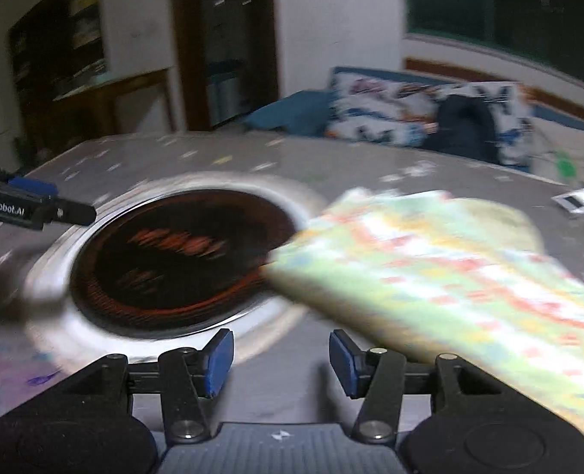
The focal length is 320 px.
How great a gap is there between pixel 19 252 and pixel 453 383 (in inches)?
16.76

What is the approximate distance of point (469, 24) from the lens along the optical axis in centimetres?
188.4

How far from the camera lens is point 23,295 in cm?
22.2

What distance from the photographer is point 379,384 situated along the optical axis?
72 millimetres

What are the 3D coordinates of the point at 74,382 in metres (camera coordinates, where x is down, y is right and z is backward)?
(0.037, -0.057, -0.062)

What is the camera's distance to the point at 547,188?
0.375 meters

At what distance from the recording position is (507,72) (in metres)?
1.526

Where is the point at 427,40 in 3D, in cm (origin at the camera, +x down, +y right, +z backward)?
(-128.1, 86.7, -163.4)

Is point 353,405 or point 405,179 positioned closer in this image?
point 353,405

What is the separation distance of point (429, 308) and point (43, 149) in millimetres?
4554

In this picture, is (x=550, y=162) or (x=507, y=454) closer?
(x=507, y=454)

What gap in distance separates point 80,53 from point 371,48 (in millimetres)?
2946

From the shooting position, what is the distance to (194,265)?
246 millimetres

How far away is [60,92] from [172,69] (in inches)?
91.58

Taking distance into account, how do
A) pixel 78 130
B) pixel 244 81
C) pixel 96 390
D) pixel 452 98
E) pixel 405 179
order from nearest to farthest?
pixel 96 390, pixel 405 179, pixel 452 98, pixel 78 130, pixel 244 81

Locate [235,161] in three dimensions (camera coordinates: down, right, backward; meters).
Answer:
(-0.110, -0.081, -0.445)

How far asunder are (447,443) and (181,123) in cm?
287.3

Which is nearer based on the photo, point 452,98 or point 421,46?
point 452,98

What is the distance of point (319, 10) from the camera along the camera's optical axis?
1665mm

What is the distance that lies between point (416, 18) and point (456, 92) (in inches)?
44.68

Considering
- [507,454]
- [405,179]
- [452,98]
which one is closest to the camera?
[507,454]

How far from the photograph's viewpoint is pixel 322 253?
21.0 cm

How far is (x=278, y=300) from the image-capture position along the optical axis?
0.701 feet
